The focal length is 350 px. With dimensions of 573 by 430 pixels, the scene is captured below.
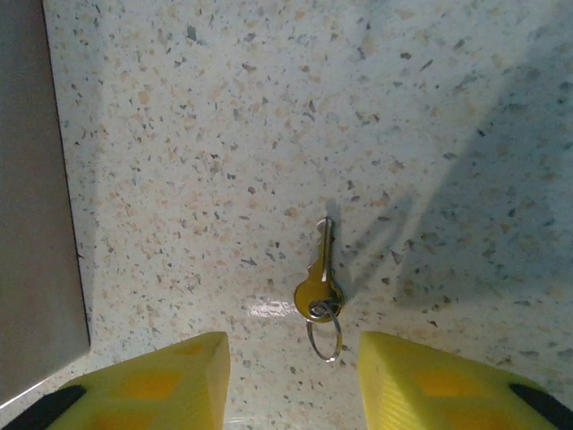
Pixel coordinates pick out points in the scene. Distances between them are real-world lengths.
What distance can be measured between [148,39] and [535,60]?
10.1cm

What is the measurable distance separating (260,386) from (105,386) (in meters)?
0.07

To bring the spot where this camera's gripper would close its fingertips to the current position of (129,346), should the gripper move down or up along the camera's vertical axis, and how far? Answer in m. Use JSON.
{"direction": "down", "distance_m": 0.020}

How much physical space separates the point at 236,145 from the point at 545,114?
0.07 meters

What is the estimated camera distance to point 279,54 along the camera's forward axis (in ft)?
0.29

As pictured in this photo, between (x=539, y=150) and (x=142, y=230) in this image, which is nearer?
(x=539, y=150)

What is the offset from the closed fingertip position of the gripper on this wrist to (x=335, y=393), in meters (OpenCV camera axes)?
(0.013, 0.019, 0.014)

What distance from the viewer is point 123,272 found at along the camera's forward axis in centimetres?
13.8

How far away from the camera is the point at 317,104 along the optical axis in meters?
0.09

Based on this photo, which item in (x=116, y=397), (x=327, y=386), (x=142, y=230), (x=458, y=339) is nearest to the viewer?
(x=116, y=397)

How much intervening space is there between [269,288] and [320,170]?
0.04 meters

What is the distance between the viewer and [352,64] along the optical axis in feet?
0.27

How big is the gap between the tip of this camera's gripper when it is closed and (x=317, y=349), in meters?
0.01

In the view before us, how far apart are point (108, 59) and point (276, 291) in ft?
0.31

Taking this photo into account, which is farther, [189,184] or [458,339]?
[189,184]

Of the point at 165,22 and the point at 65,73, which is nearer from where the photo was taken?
the point at 165,22

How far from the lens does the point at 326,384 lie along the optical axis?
4.22 inches

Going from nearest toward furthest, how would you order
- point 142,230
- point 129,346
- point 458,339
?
1. point 458,339
2. point 142,230
3. point 129,346

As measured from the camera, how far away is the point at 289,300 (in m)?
0.11

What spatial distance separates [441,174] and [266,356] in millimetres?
79

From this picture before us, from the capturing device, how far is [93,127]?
0.13 metres

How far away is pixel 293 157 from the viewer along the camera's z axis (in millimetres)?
94

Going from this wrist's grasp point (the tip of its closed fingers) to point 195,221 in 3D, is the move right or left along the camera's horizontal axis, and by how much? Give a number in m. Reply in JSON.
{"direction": "left", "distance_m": 0.032}

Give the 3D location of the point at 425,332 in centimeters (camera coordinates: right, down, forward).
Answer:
(3.5, 2.9, 8.9)

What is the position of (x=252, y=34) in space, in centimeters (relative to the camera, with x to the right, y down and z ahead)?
(-0.9, -4.8, 9.1)

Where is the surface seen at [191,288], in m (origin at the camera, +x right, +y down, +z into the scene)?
(-0.034, 0.025, 0.124)

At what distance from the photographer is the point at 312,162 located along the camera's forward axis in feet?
0.30
